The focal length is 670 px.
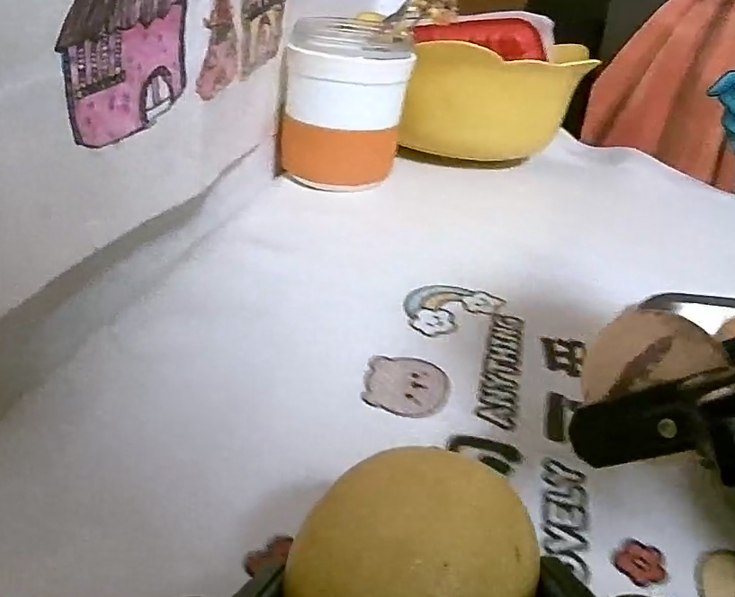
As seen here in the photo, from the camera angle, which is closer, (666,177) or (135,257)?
(135,257)

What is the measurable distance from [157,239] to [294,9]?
0.667 ft

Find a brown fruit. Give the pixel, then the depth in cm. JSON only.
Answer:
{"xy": [645, 348], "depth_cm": 17.4}

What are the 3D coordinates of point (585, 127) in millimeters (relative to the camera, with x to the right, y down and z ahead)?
(290, -242, 859)

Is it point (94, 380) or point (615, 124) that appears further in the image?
point (615, 124)

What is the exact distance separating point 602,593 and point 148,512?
13.6 cm

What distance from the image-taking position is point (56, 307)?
239 millimetres

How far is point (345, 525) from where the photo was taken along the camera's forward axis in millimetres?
121

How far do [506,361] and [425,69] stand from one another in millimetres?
257

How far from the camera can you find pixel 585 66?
18.48 inches

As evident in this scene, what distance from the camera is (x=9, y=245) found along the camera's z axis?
0.639 ft

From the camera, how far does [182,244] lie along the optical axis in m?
0.33

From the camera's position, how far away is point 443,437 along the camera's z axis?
0.23 metres

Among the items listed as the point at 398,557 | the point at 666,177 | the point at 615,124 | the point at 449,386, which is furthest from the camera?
the point at 615,124

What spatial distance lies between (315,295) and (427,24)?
0.28 meters

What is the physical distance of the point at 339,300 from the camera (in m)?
0.31

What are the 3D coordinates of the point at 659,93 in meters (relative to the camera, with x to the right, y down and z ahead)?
(0.383, -0.290, 0.810)

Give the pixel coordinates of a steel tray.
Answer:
(721, 303)

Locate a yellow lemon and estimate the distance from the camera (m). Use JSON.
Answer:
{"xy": [411, 577], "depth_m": 0.112}

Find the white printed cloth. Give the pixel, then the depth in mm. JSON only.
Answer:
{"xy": [245, 364], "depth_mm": 256}

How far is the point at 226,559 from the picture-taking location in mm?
171
